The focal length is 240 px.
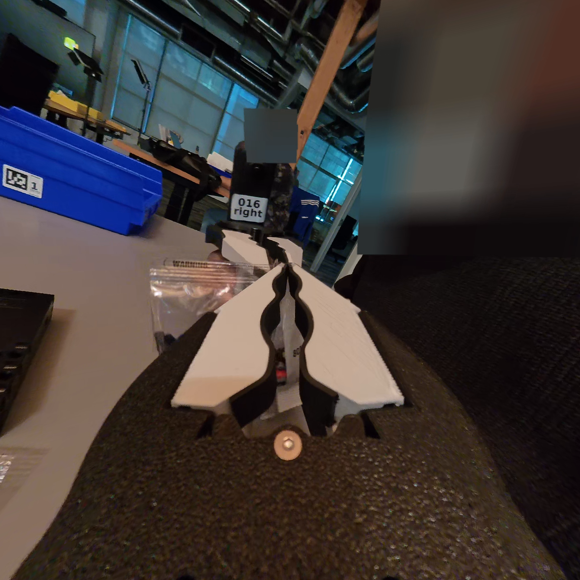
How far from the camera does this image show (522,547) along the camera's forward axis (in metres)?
0.04

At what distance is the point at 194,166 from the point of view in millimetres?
1477

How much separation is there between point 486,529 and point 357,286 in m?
0.32

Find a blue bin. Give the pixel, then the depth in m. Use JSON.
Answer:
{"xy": [78, 175], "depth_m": 0.350}

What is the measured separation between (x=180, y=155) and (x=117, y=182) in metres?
1.30

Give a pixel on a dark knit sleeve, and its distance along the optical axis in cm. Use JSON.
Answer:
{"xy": [470, 345], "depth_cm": 19.6}

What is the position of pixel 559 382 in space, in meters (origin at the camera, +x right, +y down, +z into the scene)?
(0.162, 0.056, 0.147)

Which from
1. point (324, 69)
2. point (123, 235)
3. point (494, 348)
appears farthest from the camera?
point (324, 69)

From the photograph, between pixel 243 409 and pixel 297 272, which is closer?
pixel 243 409

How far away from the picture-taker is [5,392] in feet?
0.40

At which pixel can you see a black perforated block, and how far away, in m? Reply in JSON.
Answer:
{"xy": [18, 345], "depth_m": 0.146}

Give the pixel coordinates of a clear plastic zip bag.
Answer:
[194, 288]

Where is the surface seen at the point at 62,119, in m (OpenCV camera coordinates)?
(-2.894, -2.178, 3.102)

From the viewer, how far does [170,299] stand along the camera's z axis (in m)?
0.13

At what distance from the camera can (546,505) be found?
13.0cm

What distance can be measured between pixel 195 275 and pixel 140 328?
0.15m

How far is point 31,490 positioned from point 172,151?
66.28 inches

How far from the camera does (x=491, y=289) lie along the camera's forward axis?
0.19 metres

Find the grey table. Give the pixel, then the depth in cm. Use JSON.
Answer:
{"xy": [78, 251], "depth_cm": 30.7}

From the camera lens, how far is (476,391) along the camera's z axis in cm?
18.3

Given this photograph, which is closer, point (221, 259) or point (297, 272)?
point (297, 272)

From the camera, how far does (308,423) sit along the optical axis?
0.23m
